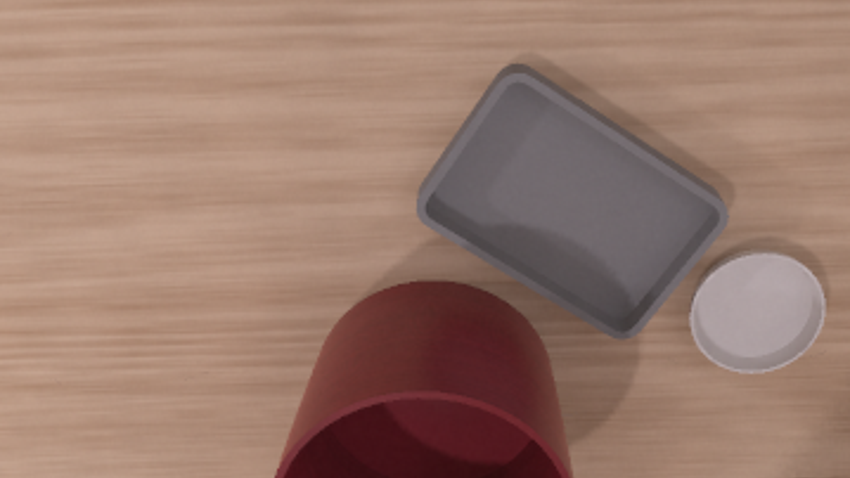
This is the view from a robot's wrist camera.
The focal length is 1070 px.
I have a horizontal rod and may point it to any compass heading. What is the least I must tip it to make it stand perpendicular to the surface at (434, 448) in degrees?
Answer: 90°
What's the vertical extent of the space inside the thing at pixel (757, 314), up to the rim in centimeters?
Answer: 1cm
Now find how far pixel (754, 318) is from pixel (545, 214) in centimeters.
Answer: 13cm
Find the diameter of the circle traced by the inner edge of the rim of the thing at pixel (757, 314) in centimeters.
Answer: 7cm
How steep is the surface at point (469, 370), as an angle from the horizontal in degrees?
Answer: 88°
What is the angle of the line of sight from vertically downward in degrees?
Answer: 24°
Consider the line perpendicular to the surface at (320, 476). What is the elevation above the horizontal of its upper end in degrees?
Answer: 3°
